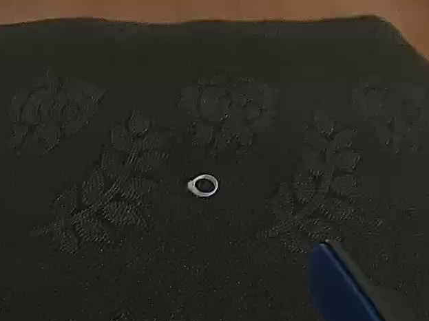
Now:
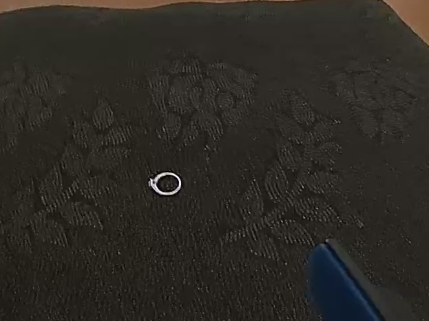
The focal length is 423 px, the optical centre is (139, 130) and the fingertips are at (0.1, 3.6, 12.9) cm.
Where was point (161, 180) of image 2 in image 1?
[199, 182]
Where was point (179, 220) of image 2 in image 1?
[218, 219]
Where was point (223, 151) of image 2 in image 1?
[254, 156]
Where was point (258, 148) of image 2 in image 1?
[285, 154]
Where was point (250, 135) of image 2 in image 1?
[277, 142]
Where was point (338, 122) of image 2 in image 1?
[355, 131]
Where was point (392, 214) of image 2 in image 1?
[407, 215]
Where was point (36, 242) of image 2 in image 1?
[81, 240]
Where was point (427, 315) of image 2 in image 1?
out of view
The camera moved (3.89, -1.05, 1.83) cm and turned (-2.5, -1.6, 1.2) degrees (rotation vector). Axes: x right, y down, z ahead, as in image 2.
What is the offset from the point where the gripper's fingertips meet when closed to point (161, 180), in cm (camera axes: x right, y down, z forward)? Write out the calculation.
Same point in image 1: (199, 182)
Lens distortion: small
Without the rotation = (199, 182) rotated by (2.5, 1.6, -1.2) degrees = (212, 162)
Parallax in x = 212 - 161 = 51 px
Pixels from centre = 212 - 139 = 73 px
Depth = (focal length * move right - pixels from centre * move ahead) / parallax = (423 * 3.89 - 73 * 1.83) / 51 = (1645.47 - 133.59) / 51 = 1511.88 / 51 = 29.6 cm
Right of the camera = (x - centre x) * depth / focal length = (161 - 139) * 29.6 / 423 = 1.5 cm
Down from the camera = (y - centre y) * depth / focal length = (180 - 130) * 29.6 / 423 = 3.5 cm
From the fingertips = (right, down, depth) - fingertips = (1.5, 3.5, 29.6) - (0.1, 3.6, 12.9) = (1.4, -0.1, 16.7) cm
Between the fingers? no
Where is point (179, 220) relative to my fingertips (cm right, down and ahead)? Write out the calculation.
Same point in image 1: (218, 219)
Lens distortion: small
Without the rotation = (218, 219) rotated by (2.5, 1.6, -1.2) degrees = (231, 199)
Parallax in x = 231 - 179 = 52 px
Pixels from centre = 231 - 139 = 92 px
Depth = (focal length * move right - pixels from centre * move ahead) / parallax = (423 * 3.89 - 92 * 1.83) / 52 = (1645.47 - 168.36) / 52 = 1477.11 / 52 = 28.4 cm
Right of the camera = (x - centre x) * depth / focal length = (179 - 139) * 28.4 / 423 = 2.7 cm
Down from the camera = (y - centre y) * depth / focal length = (220 - 130) * 28.4 / 423 = 6.0 cm
From the fingertips = (right, down, depth) - fingertips = (2.7, 6.0, 28.4) - (0.1, 3.6, 12.9) = (2.6, 2.4, 15.5) cm
Between the fingers? no
